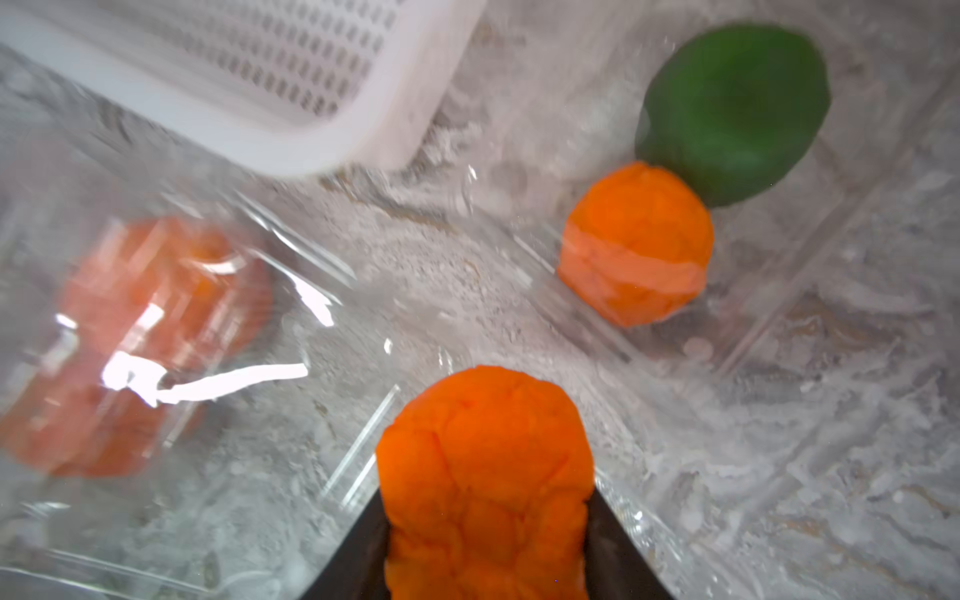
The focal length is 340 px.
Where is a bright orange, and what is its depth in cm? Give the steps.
Location: (485, 459)
Endpoints: (380, 483), (593, 483)
Size in the image = 593 - 380 = 213 px
Real size ≈ 4.5 cm
Depth = focal length * real size / size in the image = 340 * 4.5 / 213 = 7.2 cm
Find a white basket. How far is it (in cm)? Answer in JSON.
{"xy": [305, 86], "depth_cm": 21.4}
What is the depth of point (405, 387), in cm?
20.1
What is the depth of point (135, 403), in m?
0.163
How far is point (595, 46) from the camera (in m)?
0.201
